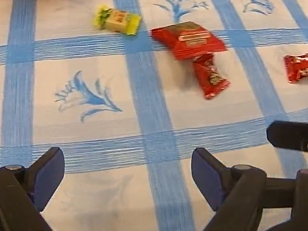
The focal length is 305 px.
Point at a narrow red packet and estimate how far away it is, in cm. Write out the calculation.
Position in the image: (209, 75)
Edge pixels: (197, 56), (219, 93)
Span in pixels = sqrt((219 - 197)^2 + (93 - 56)^2) = 43 px
Actual span ≈ 4.1 cm
Distance = focal length * actual span / span in pixels = 305 * 4.1 / 43 = 29.1 cm
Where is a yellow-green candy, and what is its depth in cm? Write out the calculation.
Position in the image: (118, 20)
Edge pixels: (95, 16), (139, 26)
Span in pixels = sqrt((139 - 95)^2 + (26 - 16)^2) = 45 px
Actual span ≈ 4.7 cm
Distance = focal length * actual span / span in pixels = 305 * 4.7 / 45 = 31.9 cm
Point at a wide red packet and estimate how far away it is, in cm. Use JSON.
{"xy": [186, 38], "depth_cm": 26.9}
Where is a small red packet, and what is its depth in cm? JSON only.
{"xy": [304, 65], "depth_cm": 29.4}
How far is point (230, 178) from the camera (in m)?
0.10
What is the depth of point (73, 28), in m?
0.31
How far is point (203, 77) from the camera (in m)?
0.28
